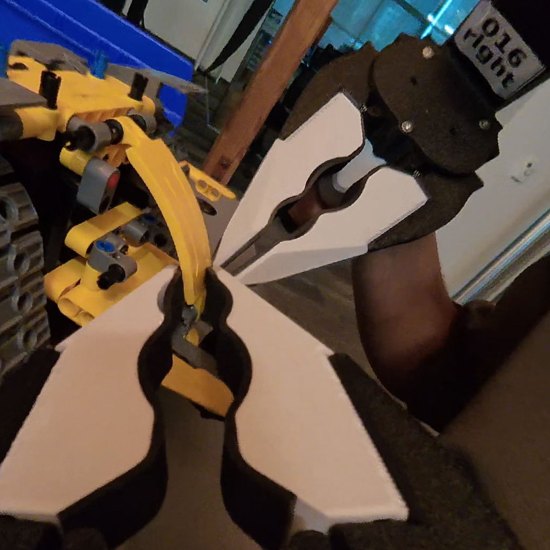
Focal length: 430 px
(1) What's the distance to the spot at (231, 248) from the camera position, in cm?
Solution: 17.7 centimeters
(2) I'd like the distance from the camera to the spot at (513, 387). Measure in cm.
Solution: 26.4 centimeters
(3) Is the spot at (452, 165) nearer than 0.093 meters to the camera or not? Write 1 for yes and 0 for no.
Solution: 0
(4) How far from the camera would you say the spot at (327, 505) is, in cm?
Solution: 6.4 centimeters
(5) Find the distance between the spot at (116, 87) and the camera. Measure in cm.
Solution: 14.8 centimeters
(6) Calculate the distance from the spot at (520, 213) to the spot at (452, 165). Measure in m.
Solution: 3.171 meters
